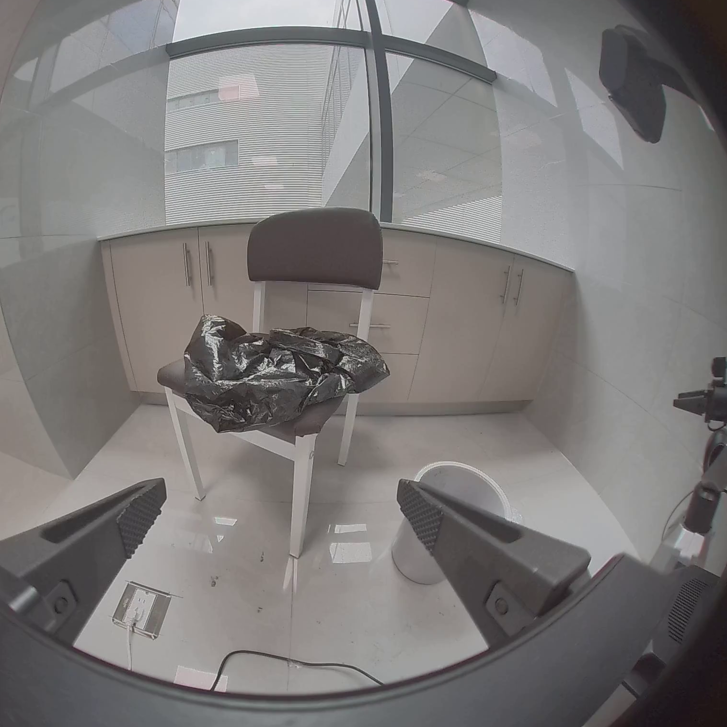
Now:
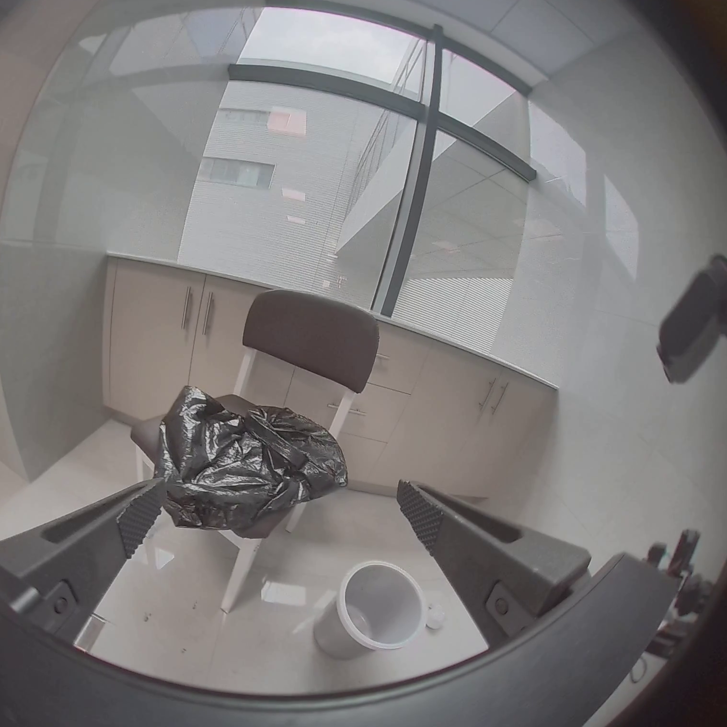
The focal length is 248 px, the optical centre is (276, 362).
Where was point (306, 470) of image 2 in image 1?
[344, 364]
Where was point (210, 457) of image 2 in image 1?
[241, 368]
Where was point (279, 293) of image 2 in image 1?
[272, 218]
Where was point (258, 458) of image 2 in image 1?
[290, 364]
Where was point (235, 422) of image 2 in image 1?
[259, 343]
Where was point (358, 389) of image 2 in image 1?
[374, 286]
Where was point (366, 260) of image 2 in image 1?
[351, 187]
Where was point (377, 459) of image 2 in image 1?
[412, 374]
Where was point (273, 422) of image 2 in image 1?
[298, 335]
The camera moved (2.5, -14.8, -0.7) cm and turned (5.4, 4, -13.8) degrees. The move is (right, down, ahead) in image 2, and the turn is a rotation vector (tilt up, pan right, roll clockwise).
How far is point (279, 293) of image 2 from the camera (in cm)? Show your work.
Match in image 1: (272, 218)
Lens distortion: too large to triangulate
Estimated depth ≈ 69.7 cm
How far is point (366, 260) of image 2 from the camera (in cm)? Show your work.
Match in image 1: (351, 187)
Lens distortion: too large to triangulate
Estimated depth ≈ 118.3 cm
